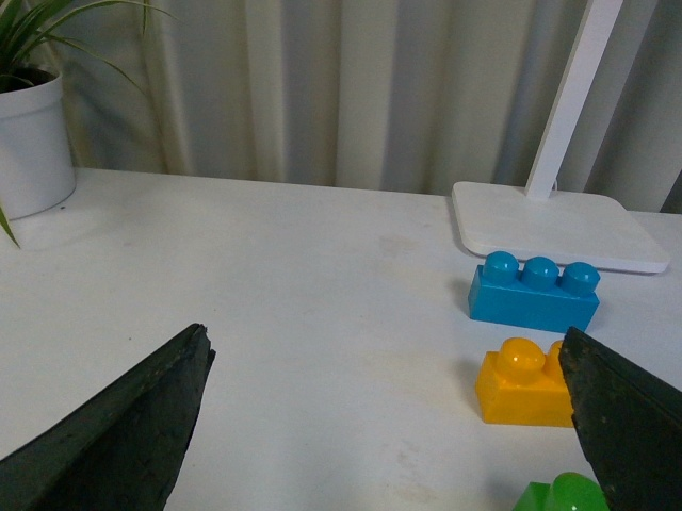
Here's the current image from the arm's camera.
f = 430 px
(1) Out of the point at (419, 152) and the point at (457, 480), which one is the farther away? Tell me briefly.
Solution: The point at (419, 152) is further.
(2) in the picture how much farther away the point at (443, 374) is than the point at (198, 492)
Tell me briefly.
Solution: 3.2 inches behind.
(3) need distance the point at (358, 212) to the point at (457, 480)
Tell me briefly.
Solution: They're about 13.6 inches apart.
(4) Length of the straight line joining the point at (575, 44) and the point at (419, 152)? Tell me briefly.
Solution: Approximately 9.4 inches.
